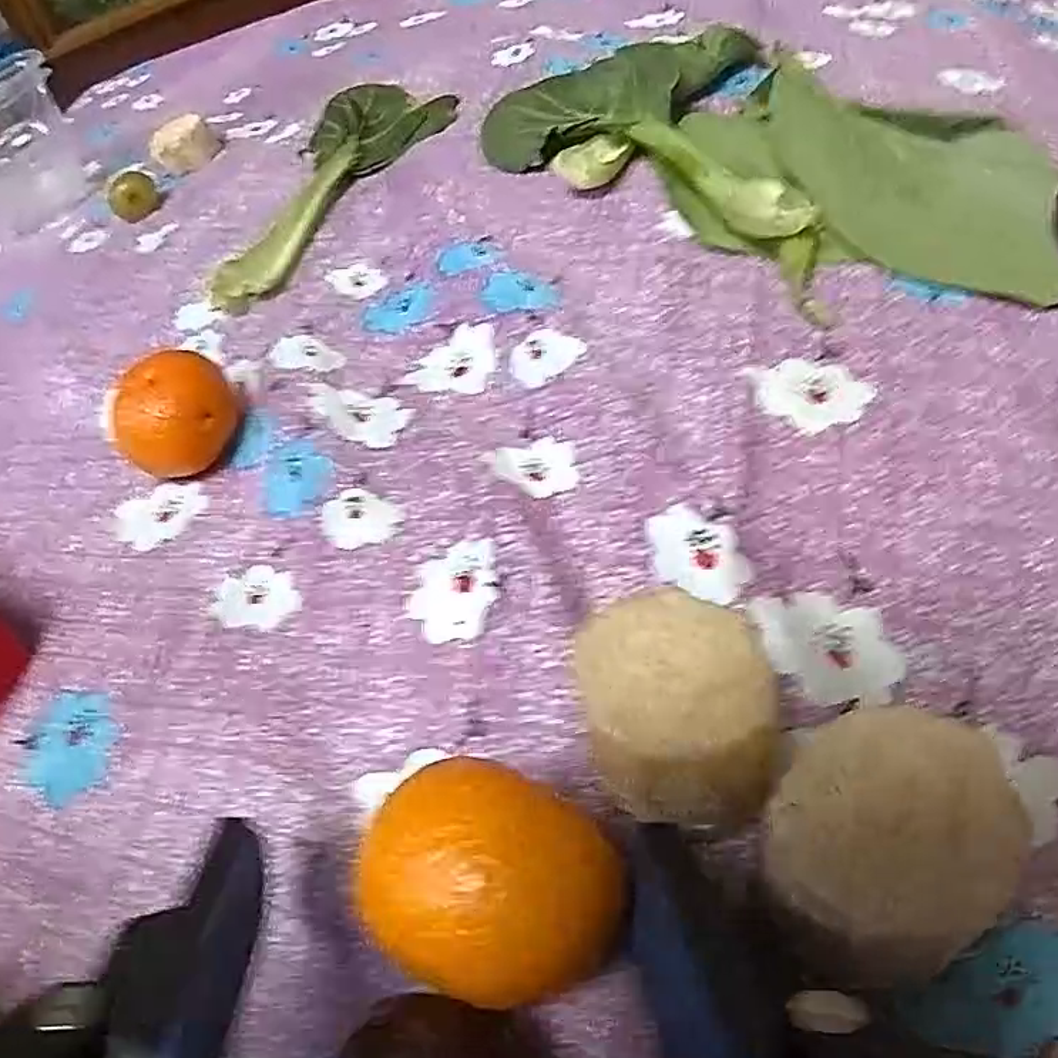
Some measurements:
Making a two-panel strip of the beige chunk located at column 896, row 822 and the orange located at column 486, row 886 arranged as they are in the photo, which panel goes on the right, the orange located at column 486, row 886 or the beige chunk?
the beige chunk
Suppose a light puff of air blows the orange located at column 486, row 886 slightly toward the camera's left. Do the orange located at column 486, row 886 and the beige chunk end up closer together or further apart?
further apart
